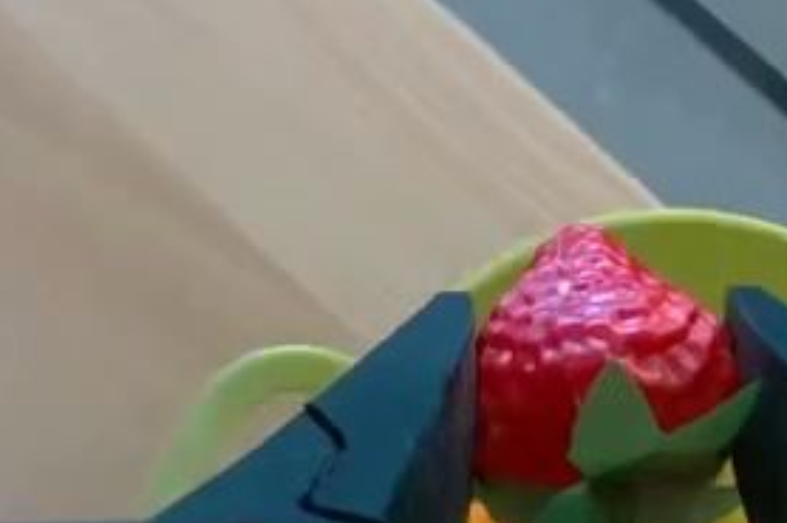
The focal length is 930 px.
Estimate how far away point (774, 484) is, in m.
0.087
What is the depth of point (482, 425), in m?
0.101
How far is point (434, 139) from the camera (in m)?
0.243
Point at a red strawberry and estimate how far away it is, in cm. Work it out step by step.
Pixel: (587, 315)
Edges: (514, 478), (665, 283)
Size in pixels = sqrt((665 - 514)**2 + (478 - 283)**2) = 247 px
Actual size ~ 2.8 cm
Distance = focal length * actual size / size in pixels = 930 * 2.8 / 247 = 10.5 cm
